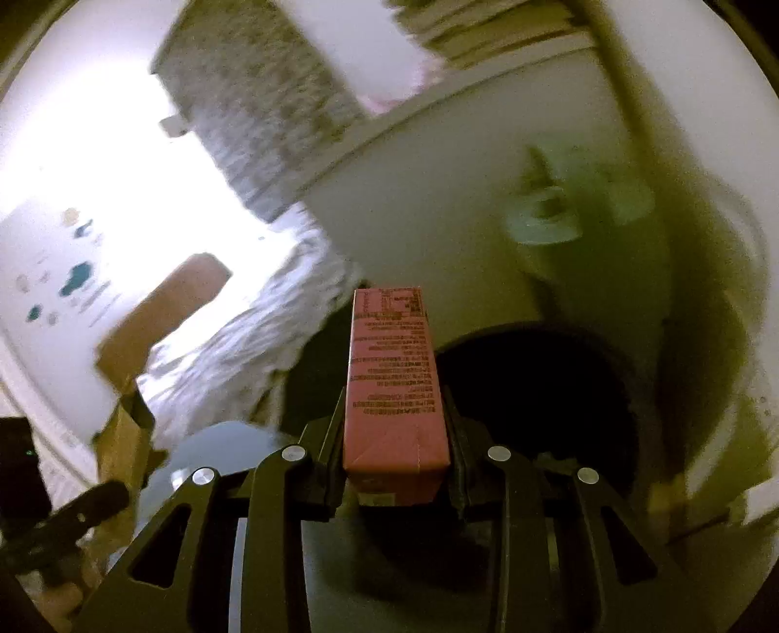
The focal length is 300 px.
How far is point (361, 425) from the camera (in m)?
0.084
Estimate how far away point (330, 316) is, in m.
0.906
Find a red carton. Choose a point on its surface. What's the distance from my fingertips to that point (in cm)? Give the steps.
Where the fingertips would meet: at (393, 409), depth ≈ 12.9 cm
Red carton: at (395, 390), depth ≈ 9.0 cm
Ahead = object depth - fingertip depth = 9.0 - 12.9 = -3.9 cm
Right of the fingertips ≈ 0.0 cm
Down from the fingertips ≈ -1.7 cm
Total distance = sqrt(ahead^2 + right^2 + down^2) = sqrt((-3.9)^2 + 0.0^2 + (-1.7)^2) = 4.3 cm
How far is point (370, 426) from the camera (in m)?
0.083
